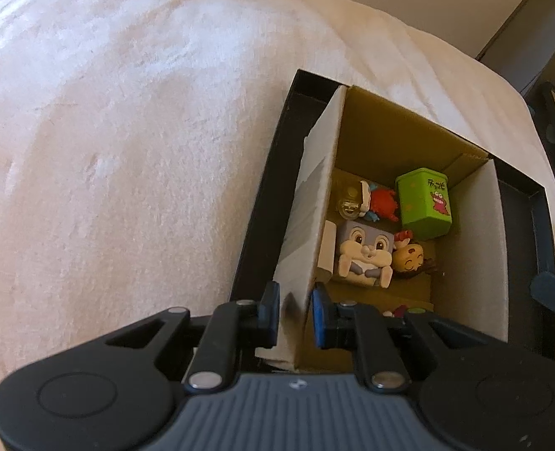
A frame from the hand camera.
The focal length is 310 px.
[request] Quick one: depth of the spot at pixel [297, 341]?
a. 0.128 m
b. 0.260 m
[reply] a
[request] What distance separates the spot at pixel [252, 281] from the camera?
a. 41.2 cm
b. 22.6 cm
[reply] b
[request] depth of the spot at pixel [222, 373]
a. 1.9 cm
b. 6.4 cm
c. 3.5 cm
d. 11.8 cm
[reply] b
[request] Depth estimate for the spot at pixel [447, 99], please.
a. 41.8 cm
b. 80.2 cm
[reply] a
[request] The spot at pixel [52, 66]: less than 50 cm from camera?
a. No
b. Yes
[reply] b
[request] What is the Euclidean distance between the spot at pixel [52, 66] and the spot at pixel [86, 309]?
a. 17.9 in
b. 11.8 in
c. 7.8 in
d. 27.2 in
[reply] b
